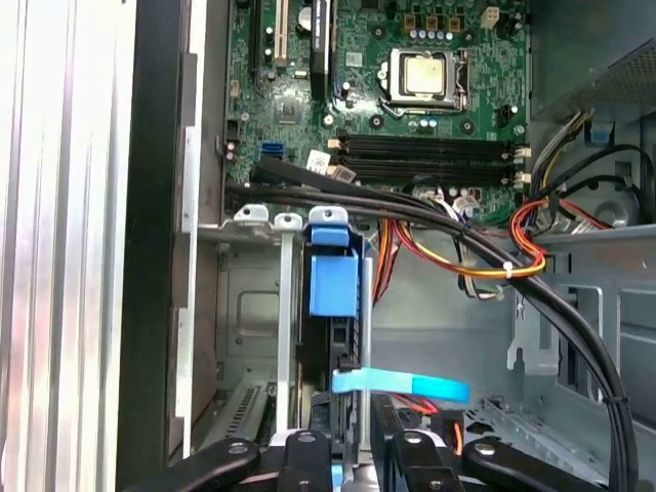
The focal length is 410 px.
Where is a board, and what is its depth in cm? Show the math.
Position in the image: (274, 110)
Edge pixels: (238, 91), (526, 91)
Size in the image = 526 - 238 = 288 px
True size ≈ 23.8 cm
Depth = focal length · true size / size in the image = 410 · 23.8 / 288 = 33.9 cm
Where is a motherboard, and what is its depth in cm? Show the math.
Position in the image: (385, 92)
Edge pixels: (226, 106), (526, 111)
Size in the image = √((526 - 226)² + (111 - 106)²) = 300 px
True size ≈ 24.6 cm
Depth = focal length · true size / size in the image = 410 · 24.6 / 300 = 33.6 cm
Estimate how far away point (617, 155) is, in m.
0.346
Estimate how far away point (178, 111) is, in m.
0.165
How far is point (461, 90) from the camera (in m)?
0.328
